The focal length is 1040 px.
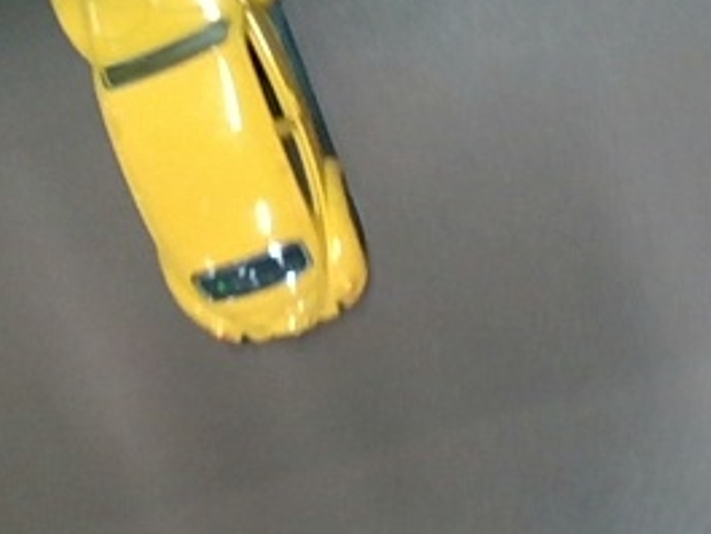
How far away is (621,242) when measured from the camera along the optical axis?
0.252 metres

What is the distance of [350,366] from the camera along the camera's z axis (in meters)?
0.262

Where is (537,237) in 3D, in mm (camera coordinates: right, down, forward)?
(43, -7, 253)

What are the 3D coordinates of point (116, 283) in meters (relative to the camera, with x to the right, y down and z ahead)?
(-0.061, 0.004, 0.262)

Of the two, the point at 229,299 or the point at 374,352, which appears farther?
the point at 374,352

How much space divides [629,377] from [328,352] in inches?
2.91

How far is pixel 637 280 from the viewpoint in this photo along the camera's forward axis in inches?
9.97

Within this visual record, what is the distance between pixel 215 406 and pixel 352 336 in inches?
1.59

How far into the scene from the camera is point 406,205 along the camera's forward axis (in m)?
0.254

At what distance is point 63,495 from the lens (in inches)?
10.79

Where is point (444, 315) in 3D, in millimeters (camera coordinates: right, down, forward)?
(21, 12, 258)

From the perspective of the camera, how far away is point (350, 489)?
0.268 meters

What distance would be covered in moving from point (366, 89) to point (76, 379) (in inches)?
4.15

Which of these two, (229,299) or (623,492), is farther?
(623,492)

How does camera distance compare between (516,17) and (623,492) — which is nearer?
(516,17)

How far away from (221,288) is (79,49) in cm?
6.2

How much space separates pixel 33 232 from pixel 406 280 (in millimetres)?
95

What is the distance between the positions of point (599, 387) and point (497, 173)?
0.059 meters

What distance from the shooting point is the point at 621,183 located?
0.249 m

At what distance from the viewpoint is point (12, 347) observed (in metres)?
0.267

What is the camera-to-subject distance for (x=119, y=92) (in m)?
0.220
